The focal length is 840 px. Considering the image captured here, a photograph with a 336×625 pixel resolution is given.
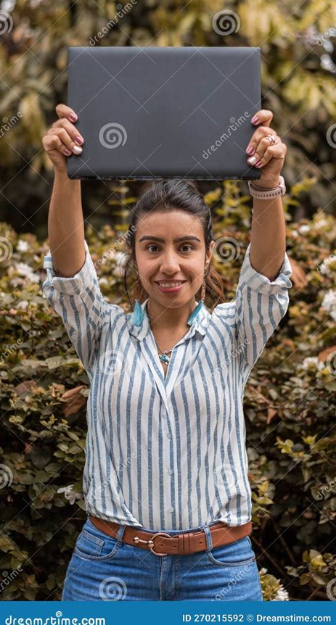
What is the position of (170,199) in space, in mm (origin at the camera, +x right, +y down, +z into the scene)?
(5, -266, 1969)

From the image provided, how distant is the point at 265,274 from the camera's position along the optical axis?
1892mm

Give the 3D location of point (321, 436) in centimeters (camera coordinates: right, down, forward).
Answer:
(51, 41, 279)

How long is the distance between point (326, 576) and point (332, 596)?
0.06m

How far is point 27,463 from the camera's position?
249 centimetres

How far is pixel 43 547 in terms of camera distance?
2.52m

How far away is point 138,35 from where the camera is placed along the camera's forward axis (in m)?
5.26

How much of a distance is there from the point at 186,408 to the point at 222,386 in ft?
0.34

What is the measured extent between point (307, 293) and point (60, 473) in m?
1.46

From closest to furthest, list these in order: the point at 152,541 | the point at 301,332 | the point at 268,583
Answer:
the point at 152,541 < the point at 268,583 < the point at 301,332

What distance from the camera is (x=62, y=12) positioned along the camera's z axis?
5497 millimetres

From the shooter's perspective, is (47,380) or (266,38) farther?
(266,38)

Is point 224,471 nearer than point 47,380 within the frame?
Yes

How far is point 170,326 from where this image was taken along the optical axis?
200cm

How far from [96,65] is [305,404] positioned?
1434mm

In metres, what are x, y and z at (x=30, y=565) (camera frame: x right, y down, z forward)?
(-0.41, 0.75, 2.49)

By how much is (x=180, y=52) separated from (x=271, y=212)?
1.33 feet

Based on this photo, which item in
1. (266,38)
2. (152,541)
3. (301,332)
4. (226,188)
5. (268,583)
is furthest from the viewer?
(266,38)

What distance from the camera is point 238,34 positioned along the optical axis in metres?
5.51

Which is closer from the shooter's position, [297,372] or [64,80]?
[297,372]

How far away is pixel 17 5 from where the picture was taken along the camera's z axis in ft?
18.6

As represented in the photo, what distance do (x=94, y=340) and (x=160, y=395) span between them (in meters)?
0.24

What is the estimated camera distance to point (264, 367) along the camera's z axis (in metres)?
3.03
